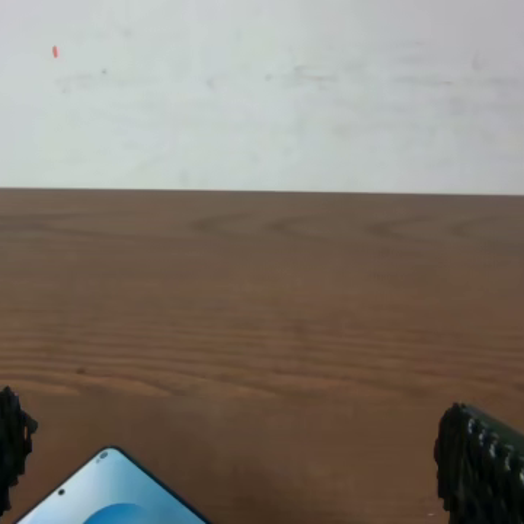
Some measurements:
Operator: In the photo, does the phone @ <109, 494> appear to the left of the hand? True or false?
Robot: true
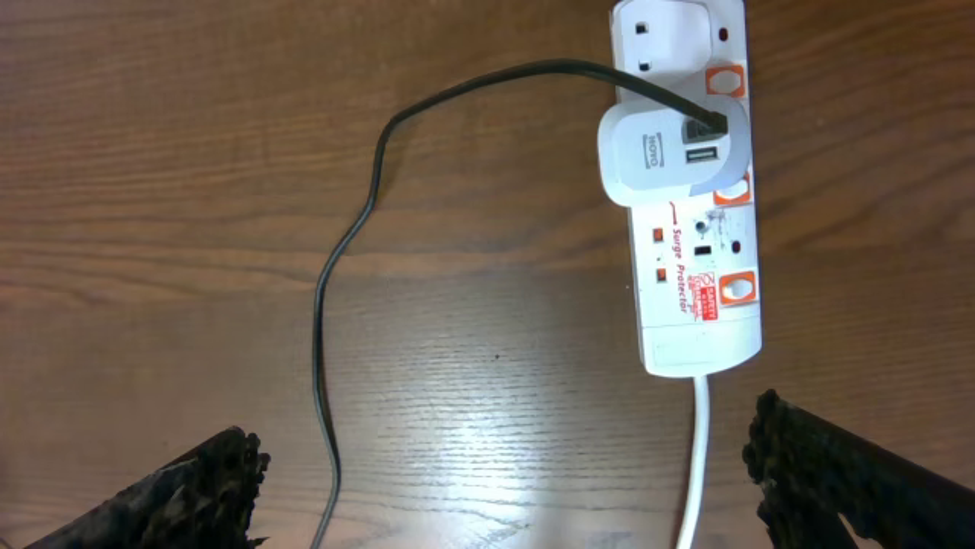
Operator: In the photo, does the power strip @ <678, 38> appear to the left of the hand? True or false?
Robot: false
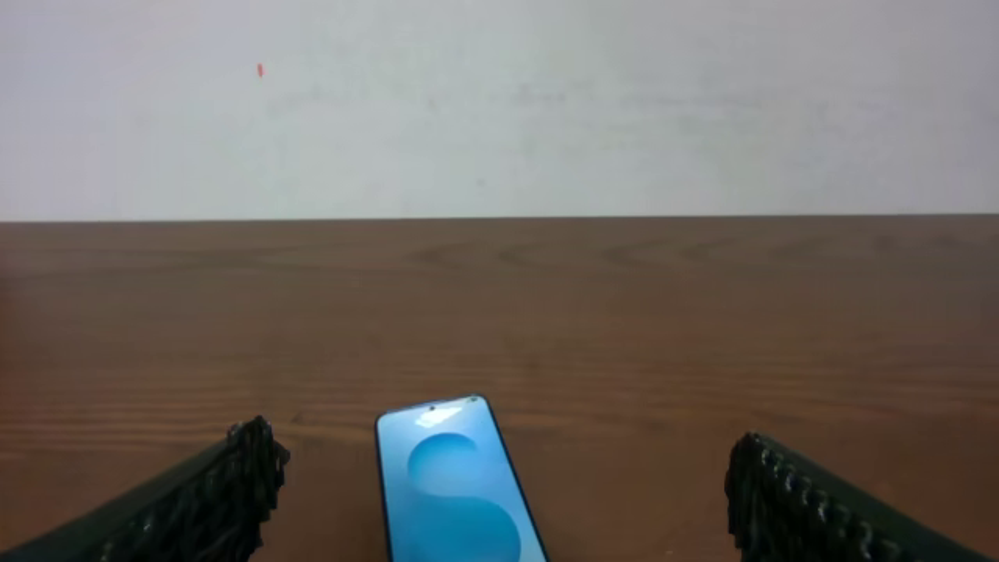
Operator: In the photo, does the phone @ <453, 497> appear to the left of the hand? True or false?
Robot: true
